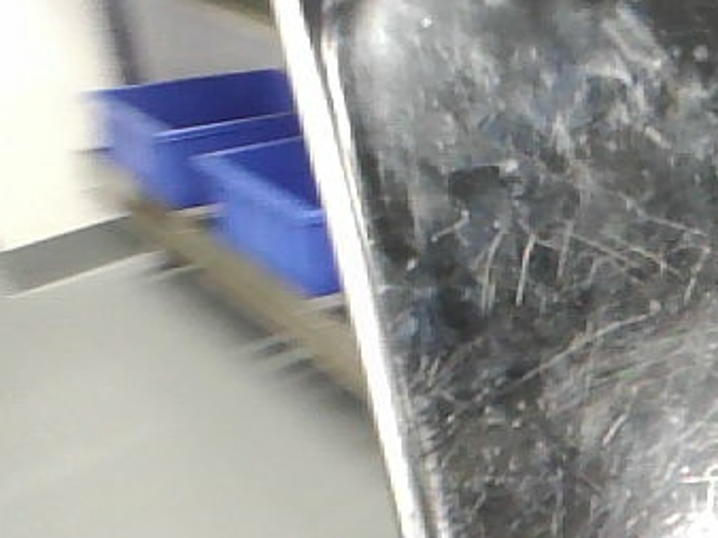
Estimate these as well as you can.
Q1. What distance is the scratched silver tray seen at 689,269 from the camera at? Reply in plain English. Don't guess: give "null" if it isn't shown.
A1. Close to 18.1 centimetres.

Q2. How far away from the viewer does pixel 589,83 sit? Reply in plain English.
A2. That's 18.9 centimetres.

